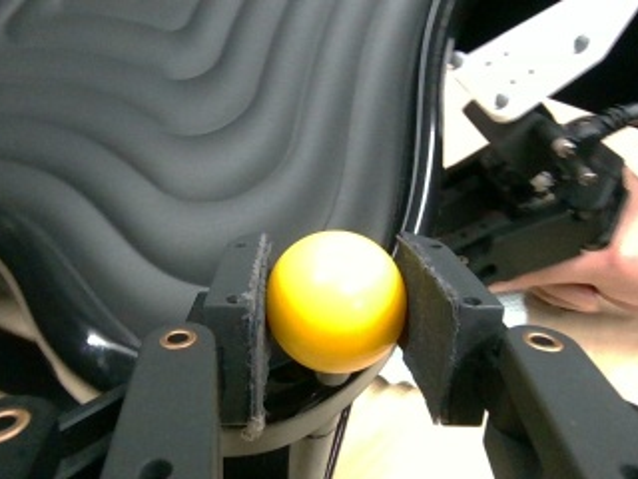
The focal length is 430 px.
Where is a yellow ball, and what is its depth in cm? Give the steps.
Location: (337, 294)
Opposite edges: (336, 232), (336, 372)
Apparent size = 372 - 232 = 140 px
Real size ≈ 3.0 cm
Depth = focal length * real size / apparent size = 430 * 3.0 / 140 = 9.2 cm
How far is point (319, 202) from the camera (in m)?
0.157
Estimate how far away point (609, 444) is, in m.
0.049
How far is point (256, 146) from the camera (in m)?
0.170
